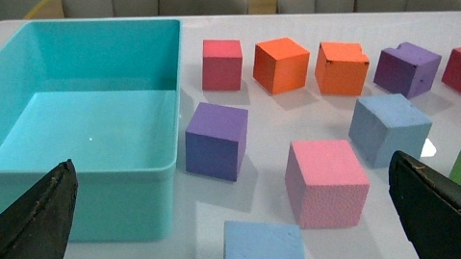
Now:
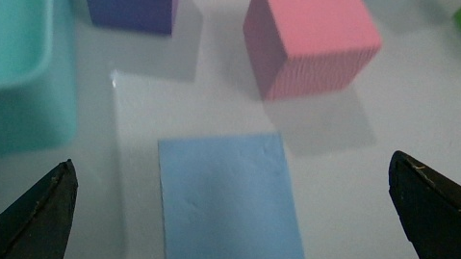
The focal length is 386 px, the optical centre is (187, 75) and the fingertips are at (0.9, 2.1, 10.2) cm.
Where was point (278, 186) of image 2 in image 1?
[296, 253]
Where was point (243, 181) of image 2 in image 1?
[274, 248]
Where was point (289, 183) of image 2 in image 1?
[303, 253]
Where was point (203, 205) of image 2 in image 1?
[249, 257]
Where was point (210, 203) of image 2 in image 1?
[253, 256]
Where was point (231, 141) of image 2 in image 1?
[268, 226]
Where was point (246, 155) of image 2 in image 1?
[277, 234]
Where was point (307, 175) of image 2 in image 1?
out of view
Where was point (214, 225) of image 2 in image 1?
out of view
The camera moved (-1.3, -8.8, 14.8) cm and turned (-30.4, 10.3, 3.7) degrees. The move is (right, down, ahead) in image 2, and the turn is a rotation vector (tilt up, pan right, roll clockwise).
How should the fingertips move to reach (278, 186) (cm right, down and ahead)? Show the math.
Match in image 1: (296, 253)
Lens distortion: small
Without the rotation = (296, 253) rotated by (30.4, -10.3, -3.7) degrees = (220, 30)
Parallax in y = 30 - 186 = -156 px
Pixels from centre = 30 - 75 = -45 px
Depth = (focal length · move down - pixels from centre · move ahead) / parallax = (386 · (-8.8) - (-45) · 14.8) / (-156) = (-3396.8 - (-666)) / (-156) = -2730.8 / (-156) = 17.5 cm
Right of the camera = (x - centre x) · depth / focal length = (278 - 187) · 17.5 / 386 = 4.1 cm
Down from the camera = (y - centre y) · depth / focal length = (186 - 75) · 17.5 / 386 = 5.0 cm
From the fingertips = (right, down, depth) - fingertips = (4.1, 5.0, 17.5) - (0.9, 2.1, 10.2) = (3.2, 2.9, 7.3) cm
Between the fingers? no
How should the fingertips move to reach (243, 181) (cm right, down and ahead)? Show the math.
Match in image 1: (274, 248)
Lens distortion: small
Without the rotation = (274, 248) rotated by (30.4, -10.3, -3.7) degrees = (201, 28)
Parallax in y = 28 - 181 = -153 px
Pixels from centre = 28 - 75 = -47 px
Depth = (focal length · move down - pixels from centre · move ahead) / parallax = (386 · (-8.8) - (-47) · 14.8) / (-153) = (-3396.8 - (-695.6)) / (-153) = -2701.2 / (-153) = 17.7 cm
Right of the camera = (x - centre x) · depth / focal length = (243 - 187) · 17.7 / 386 = 2.6 cm
Down from the camera = (y - centre y) · depth / focal length = (181 - 75) · 17.7 / 386 = 4.9 cm
From the fingertips = (right, down, depth) - fingertips = (2.6, 4.9, 17.7) - (0.9, 2.1, 10.2) = (1.7, 2.8, 7.5) cm
Between the fingers? no
